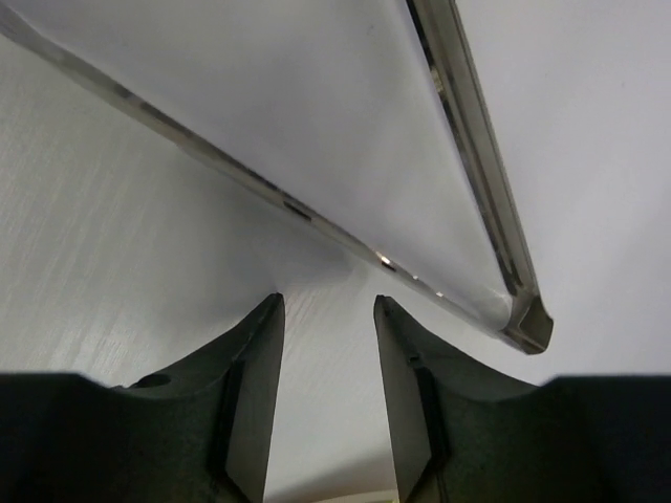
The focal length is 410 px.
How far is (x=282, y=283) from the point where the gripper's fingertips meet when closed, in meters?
0.020

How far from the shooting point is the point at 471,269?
185 millimetres

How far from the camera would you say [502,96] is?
0.160 meters

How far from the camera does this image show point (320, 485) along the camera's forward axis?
7.58 inches

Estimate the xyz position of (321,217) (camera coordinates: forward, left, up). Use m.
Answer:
(0.144, 0.006, 0.013)

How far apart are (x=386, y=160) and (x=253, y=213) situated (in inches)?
2.03

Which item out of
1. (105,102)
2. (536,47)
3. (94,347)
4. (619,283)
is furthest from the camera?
(619,283)

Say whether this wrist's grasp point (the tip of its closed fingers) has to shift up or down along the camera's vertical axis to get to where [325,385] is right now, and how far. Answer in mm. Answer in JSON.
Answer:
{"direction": "down", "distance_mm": 35}

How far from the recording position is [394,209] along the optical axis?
15.6 centimetres

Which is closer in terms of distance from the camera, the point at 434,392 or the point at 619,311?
the point at 434,392

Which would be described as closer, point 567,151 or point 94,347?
point 94,347

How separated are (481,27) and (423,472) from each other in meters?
0.145

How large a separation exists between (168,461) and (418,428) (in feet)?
0.154

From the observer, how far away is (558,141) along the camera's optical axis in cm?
18.1

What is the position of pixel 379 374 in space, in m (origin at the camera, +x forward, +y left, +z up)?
(0.184, -0.019, -0.054)

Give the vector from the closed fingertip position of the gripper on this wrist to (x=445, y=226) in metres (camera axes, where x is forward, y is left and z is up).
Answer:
(0.021, -0.047, 0.031)

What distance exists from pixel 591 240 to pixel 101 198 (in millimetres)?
228

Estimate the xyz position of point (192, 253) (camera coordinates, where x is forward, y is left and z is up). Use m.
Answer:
(0.129, 0.046, 0.001)

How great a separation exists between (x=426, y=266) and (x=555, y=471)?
0.137m

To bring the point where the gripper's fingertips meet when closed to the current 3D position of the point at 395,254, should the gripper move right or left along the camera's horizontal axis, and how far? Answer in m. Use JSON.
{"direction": "right", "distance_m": 0.025}

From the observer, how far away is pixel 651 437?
3.1 cm

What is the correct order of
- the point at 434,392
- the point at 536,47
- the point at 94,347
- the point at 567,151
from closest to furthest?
the point at 434,392 → the point at 94,347 → the point at 536,47 → the point at 567,151

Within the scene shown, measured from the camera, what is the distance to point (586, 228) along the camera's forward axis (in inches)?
8.34

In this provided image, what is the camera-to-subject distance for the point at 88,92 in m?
0.104

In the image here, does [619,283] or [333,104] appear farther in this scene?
[619,283]

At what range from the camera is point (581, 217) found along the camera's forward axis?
20.7 centimetres

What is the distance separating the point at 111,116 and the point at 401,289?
119 millimetres
